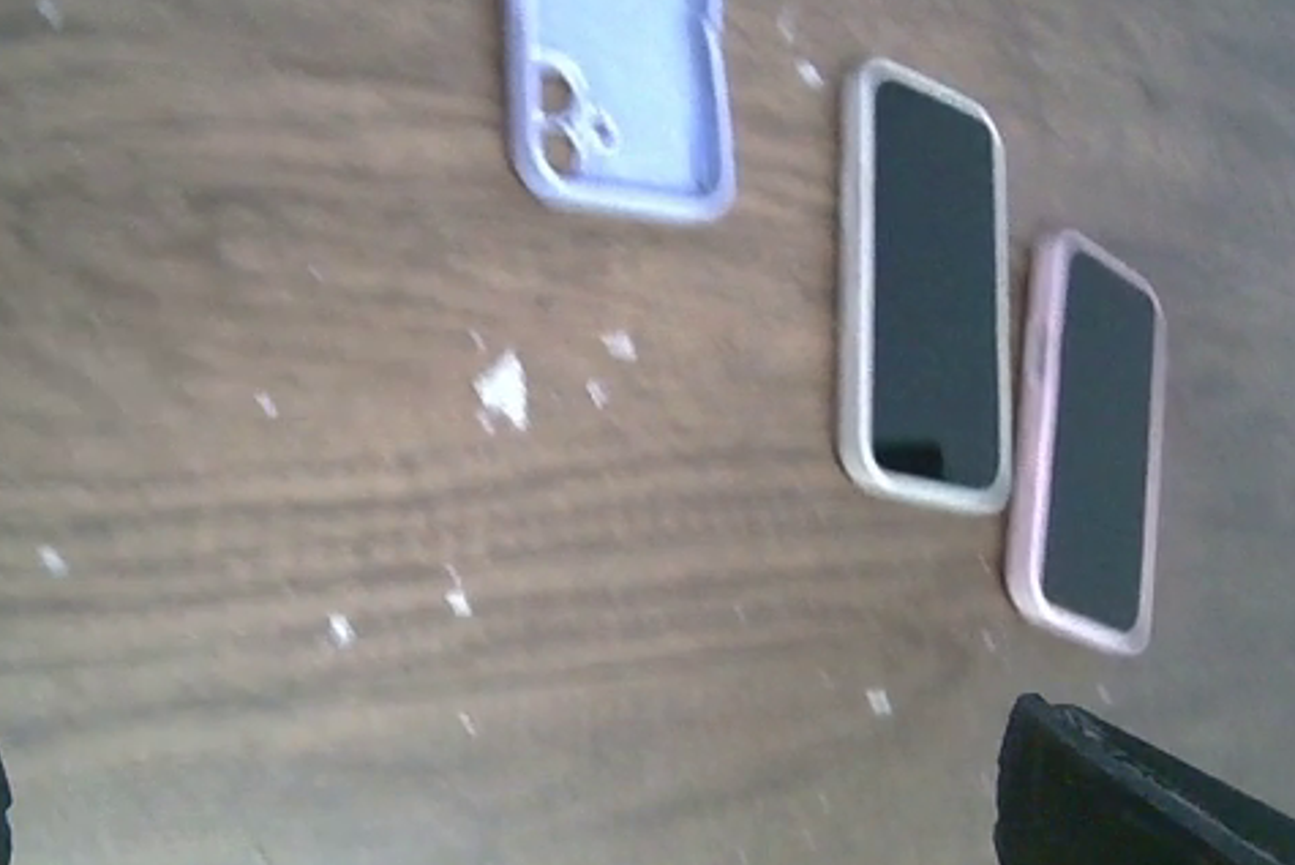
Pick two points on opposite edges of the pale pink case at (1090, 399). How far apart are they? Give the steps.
Physical size: about 15.7 cm
Endpoints: (1076, 640), (1099, 248)
Apparent size = sqrt((1099 - 1076)^2 + (640 - 248)^2) = 393 px
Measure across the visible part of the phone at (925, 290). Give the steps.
Physical size: about 15.6 cm
Endpoints: (925, 77), (925, 503)
Apparent size = 503 - 77 = 426 px
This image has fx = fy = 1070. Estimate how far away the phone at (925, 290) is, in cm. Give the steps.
Depth = focal length * physical size / apparent size = 1070 * 15.6 / 426 = 39.2 cm
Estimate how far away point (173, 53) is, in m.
0.259
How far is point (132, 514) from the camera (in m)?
0.239
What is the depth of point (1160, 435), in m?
0.433
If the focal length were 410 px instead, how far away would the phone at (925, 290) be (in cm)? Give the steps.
Depth = focal length * physical size / apparent size = 410 * 15.6 / 426 = 15.0 cm
